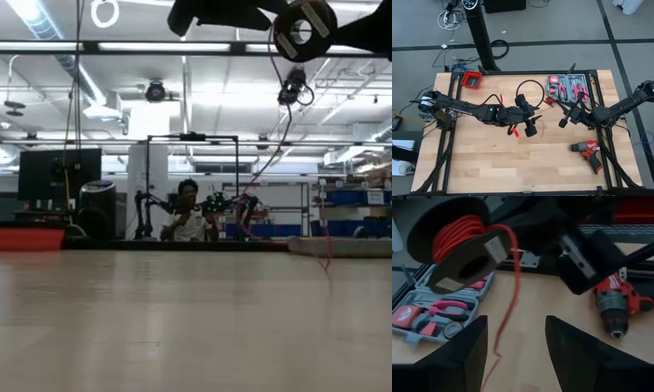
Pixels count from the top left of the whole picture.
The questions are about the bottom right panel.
The black spool near (460, 251) within 2.6 cm of the fingers' ends?
no
